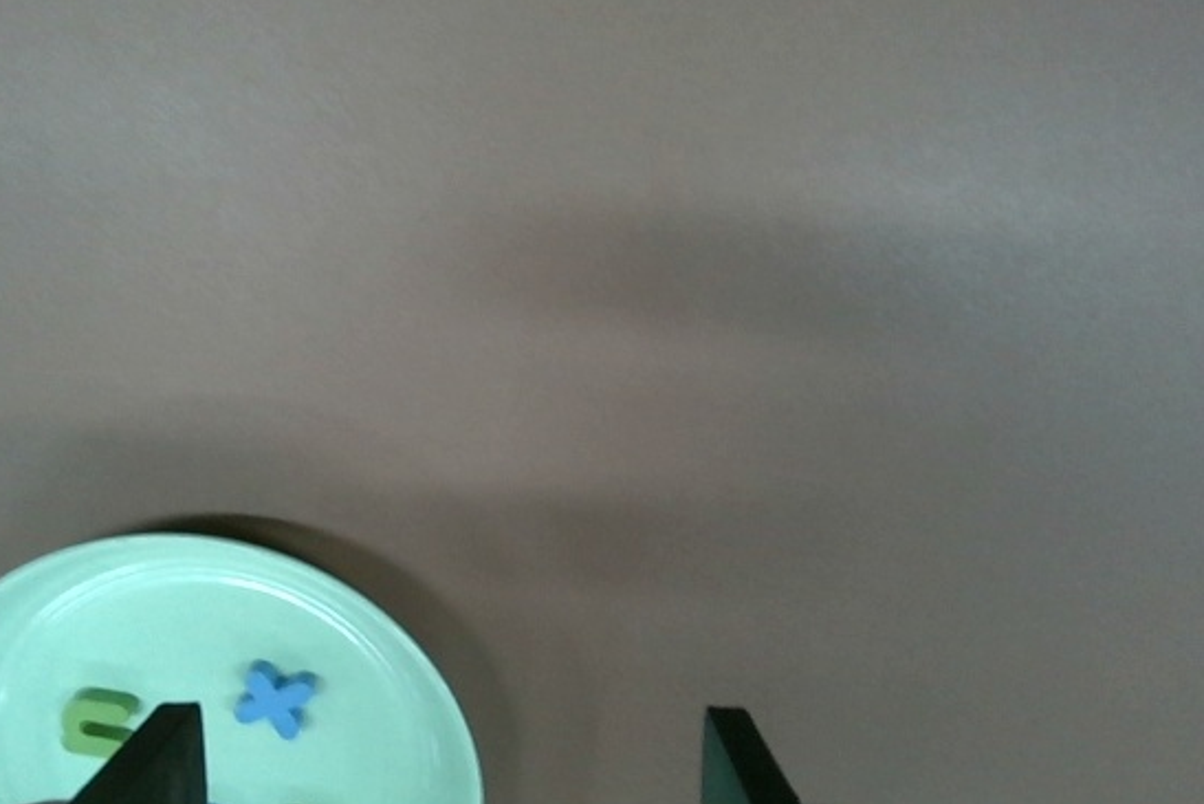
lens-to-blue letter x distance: 0.300 m
